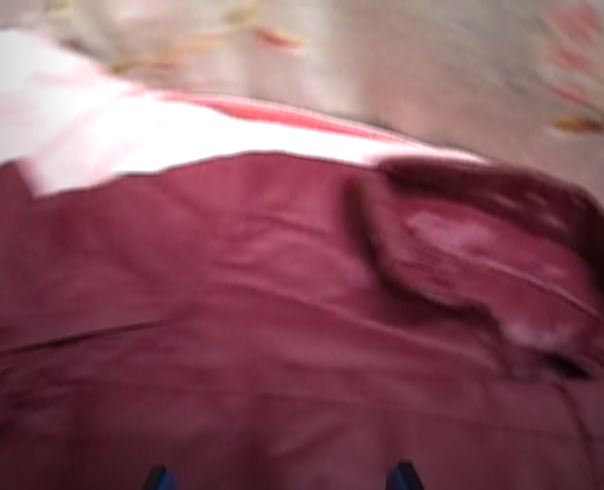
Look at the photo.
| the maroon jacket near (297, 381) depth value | 217 mm |
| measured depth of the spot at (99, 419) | 183 mm |
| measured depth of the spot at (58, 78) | 373 mm |
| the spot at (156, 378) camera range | 205 mm |
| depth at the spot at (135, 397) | 195 mm |
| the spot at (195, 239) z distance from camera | 268 mm |
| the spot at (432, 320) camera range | 263 mm |
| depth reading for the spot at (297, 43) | 383 mm |
